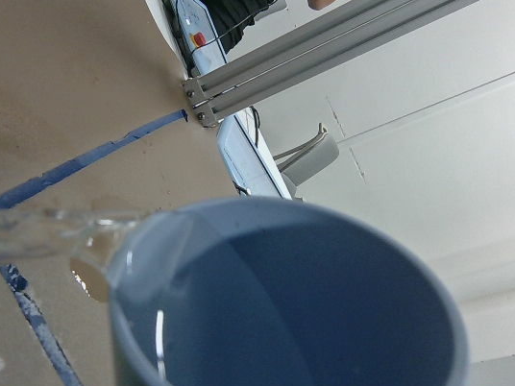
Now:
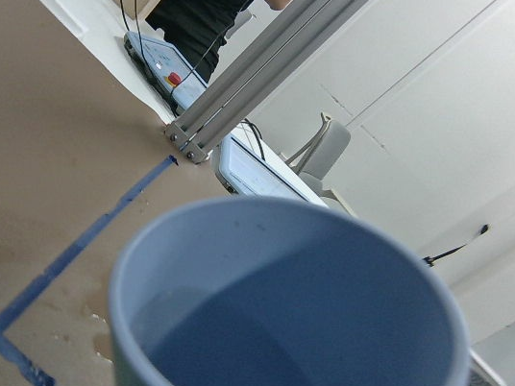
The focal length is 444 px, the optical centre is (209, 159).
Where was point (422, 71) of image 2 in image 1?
[424, 117]
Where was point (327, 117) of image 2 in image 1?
[323, 129]
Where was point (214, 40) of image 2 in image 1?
[245, 18]
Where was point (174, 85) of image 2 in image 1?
[197, 46]
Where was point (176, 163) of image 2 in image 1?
[186, 119]
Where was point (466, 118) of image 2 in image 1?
[448, 174]
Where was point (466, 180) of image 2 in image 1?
[426, 232]
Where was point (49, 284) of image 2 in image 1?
[43, 189]
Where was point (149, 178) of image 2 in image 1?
[158, 123]
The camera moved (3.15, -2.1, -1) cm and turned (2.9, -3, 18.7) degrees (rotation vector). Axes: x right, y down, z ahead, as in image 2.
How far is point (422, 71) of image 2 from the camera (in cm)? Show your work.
Match in image 1: (424, 117)
Lens distortion: small
Without the rotation = (424, 117) rotated by (-2.9, 3, -18.7) degrees = (429, 67)
Shift in x = 429 - 422 = 7 px, too small to triangulate
Depth ≈ 228.1 cm
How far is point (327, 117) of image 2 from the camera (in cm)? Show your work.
Match in image 1: (323, 129)
Lens distortion: small
Without the rotation = (323, 129) rotated by (-2.9, 3, -18.7) degrees = (335, 112)
Shift in x = 335 - 327 = 8 px, too small to triangulate
Depth ≈ 176.1 cm
